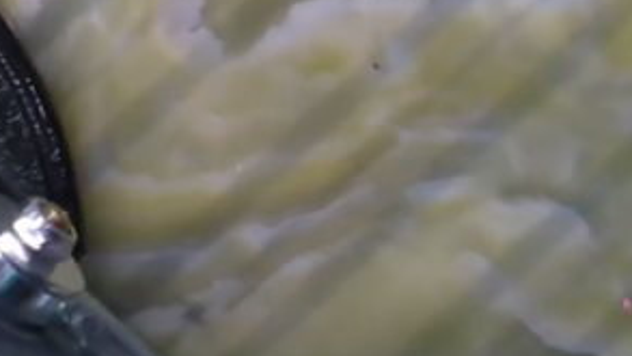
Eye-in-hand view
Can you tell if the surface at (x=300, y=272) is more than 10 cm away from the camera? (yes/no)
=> yes
